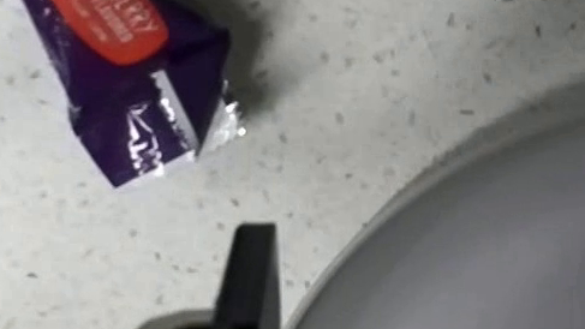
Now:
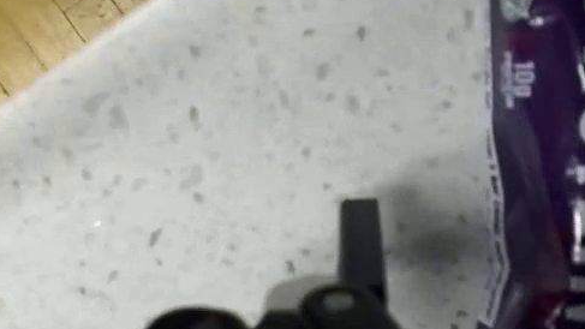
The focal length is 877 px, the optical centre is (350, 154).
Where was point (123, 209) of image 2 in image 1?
out of view
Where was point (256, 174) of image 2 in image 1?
out of view
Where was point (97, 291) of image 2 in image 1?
out of view
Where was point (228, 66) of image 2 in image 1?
out of view
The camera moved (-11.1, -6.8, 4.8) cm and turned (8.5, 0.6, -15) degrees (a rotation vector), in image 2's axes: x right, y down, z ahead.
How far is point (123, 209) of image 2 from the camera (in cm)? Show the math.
Match in image 1: out of view, so can't triangulate
Estimated depth ≈ 18.2 cm
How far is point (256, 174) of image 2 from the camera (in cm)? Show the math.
Match in image 1: out of view, so can't triangulate
Estimated depth ≈ 18.0 cm
